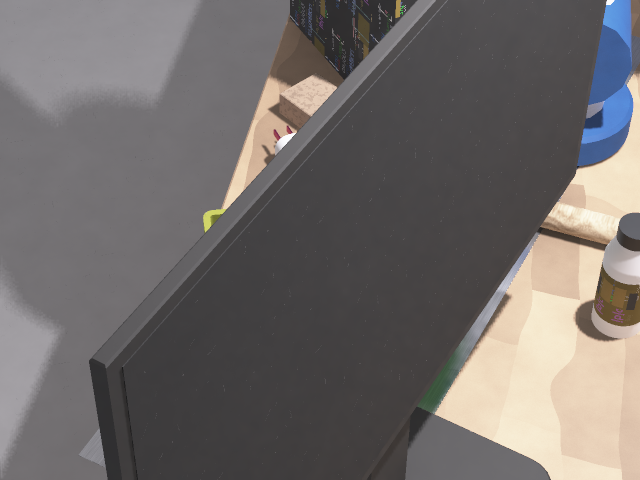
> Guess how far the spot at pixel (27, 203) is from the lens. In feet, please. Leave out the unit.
7.2
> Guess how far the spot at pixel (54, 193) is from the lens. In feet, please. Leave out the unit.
7.3
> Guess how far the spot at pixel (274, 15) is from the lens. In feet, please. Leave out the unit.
8.3
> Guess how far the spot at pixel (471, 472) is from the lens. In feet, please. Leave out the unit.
3.6
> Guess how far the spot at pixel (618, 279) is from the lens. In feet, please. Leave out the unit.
3.8
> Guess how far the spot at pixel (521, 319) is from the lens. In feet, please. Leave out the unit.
4.0
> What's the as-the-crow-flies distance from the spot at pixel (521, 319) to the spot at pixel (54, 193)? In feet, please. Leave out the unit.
3.8
